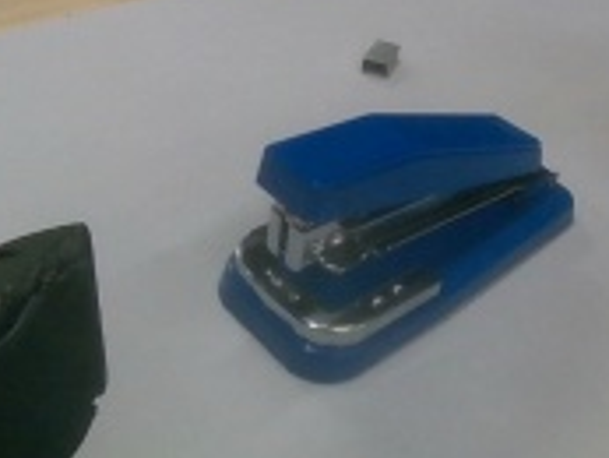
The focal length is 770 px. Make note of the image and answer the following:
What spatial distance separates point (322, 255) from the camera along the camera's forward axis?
0.223 meters

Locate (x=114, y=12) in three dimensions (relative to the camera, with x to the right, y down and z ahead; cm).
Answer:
(-9.8, -11.3, 40.2)

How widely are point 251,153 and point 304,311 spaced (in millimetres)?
107

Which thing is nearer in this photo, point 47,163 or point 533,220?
point 533,220

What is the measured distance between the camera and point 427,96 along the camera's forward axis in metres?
0.359

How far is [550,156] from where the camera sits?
1.072 ft

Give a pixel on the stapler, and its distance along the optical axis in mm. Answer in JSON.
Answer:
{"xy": [406, 223], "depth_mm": 239}

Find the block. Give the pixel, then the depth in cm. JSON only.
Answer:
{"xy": [381, 54], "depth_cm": 37.1}

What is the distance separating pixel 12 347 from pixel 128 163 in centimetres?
23.3

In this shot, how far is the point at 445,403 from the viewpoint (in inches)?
8.66

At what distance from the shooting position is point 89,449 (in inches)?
7.96

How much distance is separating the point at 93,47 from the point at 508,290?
9.11 inches

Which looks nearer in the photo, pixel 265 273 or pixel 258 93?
pixel 265 273

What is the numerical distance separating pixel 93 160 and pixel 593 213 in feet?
0.645

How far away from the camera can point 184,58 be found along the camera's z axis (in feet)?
1.215

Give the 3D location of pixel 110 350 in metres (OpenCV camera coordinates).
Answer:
(-0.056, 0.035, 0.228)

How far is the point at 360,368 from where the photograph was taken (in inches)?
8.87

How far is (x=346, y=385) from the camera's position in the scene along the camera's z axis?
223 millimetres

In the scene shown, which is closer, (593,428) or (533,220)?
(593,428)
